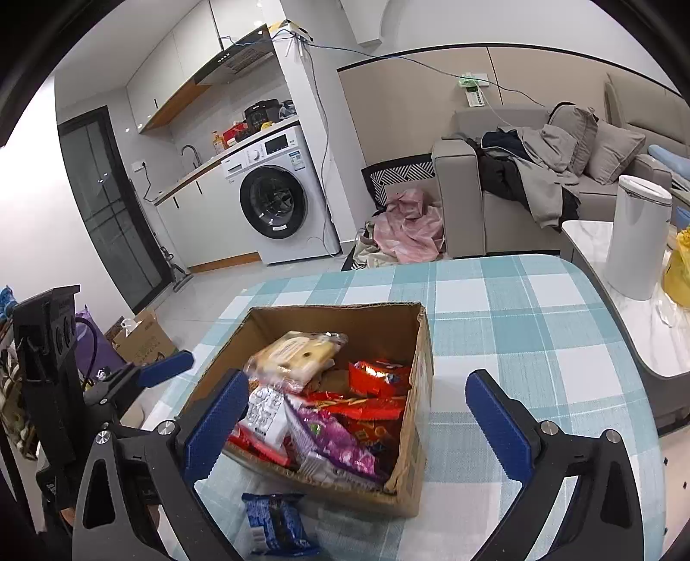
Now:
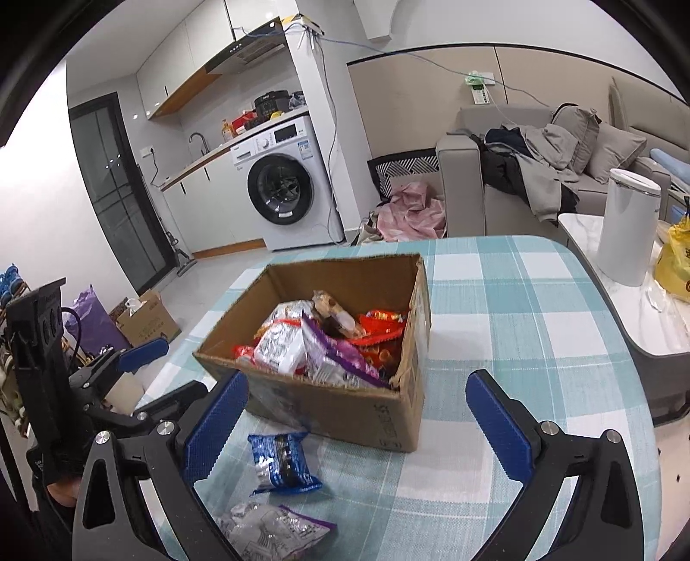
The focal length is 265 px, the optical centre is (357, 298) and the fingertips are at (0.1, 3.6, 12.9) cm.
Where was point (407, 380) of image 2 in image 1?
[405, 478]
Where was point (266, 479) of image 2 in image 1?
[263, 543]
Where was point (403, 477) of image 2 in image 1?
[404, 542]
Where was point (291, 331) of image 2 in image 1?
[277, 397]
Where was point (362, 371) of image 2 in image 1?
[355, 468]
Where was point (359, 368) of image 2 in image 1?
[350, 465]
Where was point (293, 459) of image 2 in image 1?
[289, 526]
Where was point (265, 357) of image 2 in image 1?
[250, 425]
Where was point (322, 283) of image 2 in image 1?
[311, 325]
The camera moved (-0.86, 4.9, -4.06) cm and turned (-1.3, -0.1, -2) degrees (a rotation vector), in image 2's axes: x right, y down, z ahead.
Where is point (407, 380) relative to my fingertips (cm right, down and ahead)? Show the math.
Match in image 1: (405, 478)
Lens distortion: too large to triangulate
Estimated depth ≈ 17.5 cm
Right of the camera ≈ 3.5 cm
Down from the camera ≈ 5.7 cm
From the fingertips = (right, down, depth) - fingertips = (3.5, 5.7, 17.5) - (0.1, 3.6, 12.9) = (3.4, 2.1, 4.6) cm
Between the fingers? no
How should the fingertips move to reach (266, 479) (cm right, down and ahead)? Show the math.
Match in image 1: (263, 543)
Lens distortion: too large to triangulate
Estimated depth ≈ 20.2 cm
Right of the camera ≈ -8.8 cm
Down from the camera ≈ 17.6 cm
From the fingertips = (right, down, depth) - fingertips = (-8.8, 17.6, 20.2) - (0.1, 3.6, 12.9) = (-8.9, 14.0, 7.3) cm
Between the fingers? no
